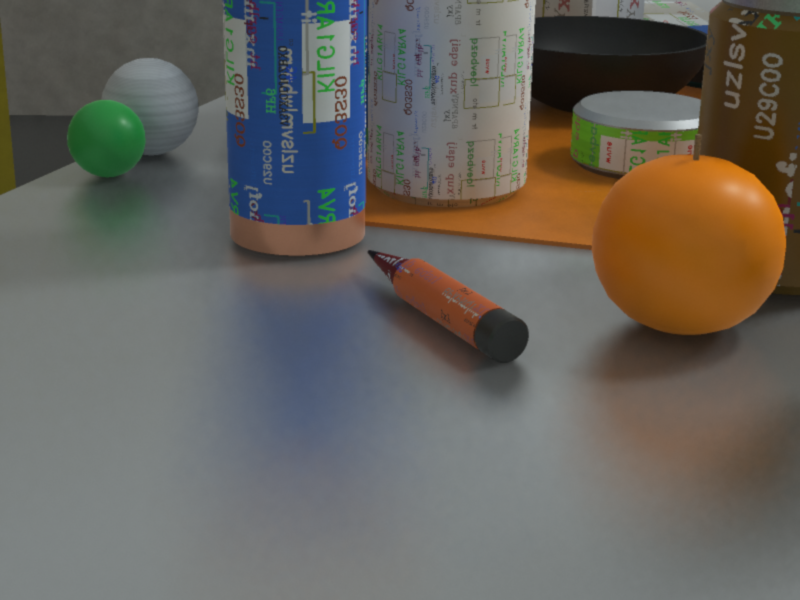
### whats closer to the camera the ball at column 156, row 101 or the spot at pixel column 44, row 29
The ball at column 156, row 101.

### Is the bowl at column 610, row 71 further back in the scene than the marker at column 455, row 306? (Y/N)
Y.

### Please report the distance between the lens and the spot at pixel column 449, row 291. Give it in cm. Round it. Say it as you would aloud.
Fifty-four centimetres.

### Check if the spot at pixel column 213, row 30 is closer to camera than the spot at pixel column 340, row 206. (Y/N)
N.

### I need to know if the spot at pixel column 785, row 345 is closer than 30 centimetres to the camera. (Y/N)
N.

### Range to the spot at pixel column 352, row 135 (cm)? Round it. Say it as you would aloud.
Sixty-two centimetres.

